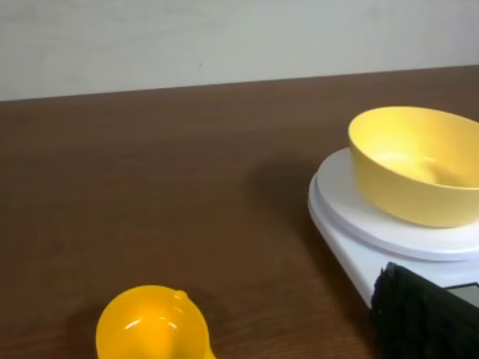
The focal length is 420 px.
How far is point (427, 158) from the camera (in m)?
0.369
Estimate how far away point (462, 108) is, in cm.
56.5
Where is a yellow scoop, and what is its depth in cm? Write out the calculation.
Pixel: (151, 335)
Endpoints: (98, 326), (207, 326)
Span in the image = 207 - 98 = 109 px
Physical span ≈ 6.3 cm
Distance from the camera = focal length × physical span / span in the image = 420 × 6.3 / 109 = 24.3 cm
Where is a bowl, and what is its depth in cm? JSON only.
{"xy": [439, 166], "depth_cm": 36.2}
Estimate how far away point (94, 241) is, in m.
0.355
